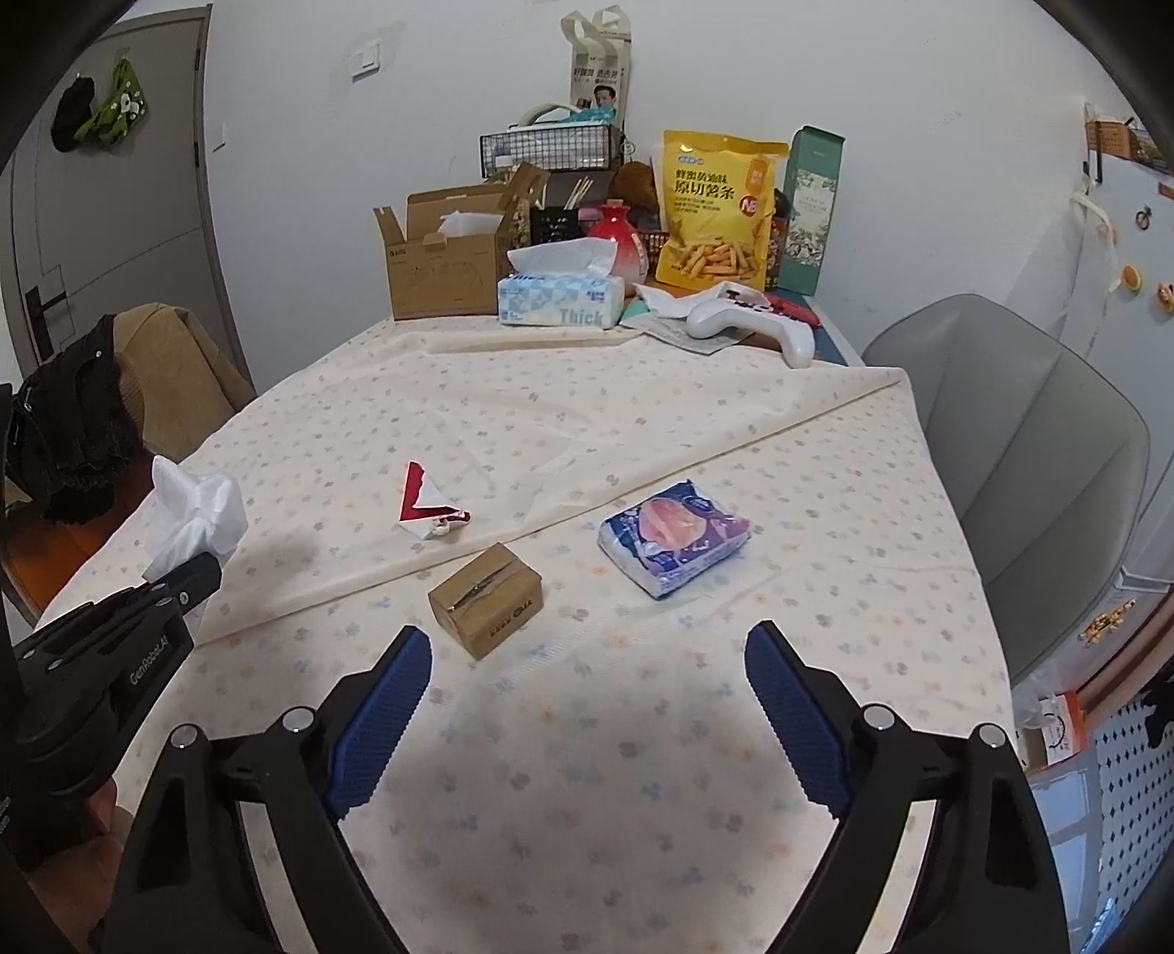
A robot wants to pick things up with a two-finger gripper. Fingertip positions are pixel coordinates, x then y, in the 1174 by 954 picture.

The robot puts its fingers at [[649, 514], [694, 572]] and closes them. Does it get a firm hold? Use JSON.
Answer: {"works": false, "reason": "too_narrow"}

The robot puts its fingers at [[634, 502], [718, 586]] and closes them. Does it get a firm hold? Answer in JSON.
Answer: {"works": true}

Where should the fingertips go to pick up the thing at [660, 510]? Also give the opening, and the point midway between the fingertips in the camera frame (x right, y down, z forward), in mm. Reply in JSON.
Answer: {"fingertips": [[634, 499], [726, 586]], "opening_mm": 81, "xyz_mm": [51, 20, 252]}

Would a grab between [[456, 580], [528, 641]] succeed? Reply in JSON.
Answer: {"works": true}

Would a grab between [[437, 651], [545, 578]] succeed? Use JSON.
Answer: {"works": true}

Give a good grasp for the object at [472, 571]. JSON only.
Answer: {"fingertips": [[413, 608], [569, 605]]}

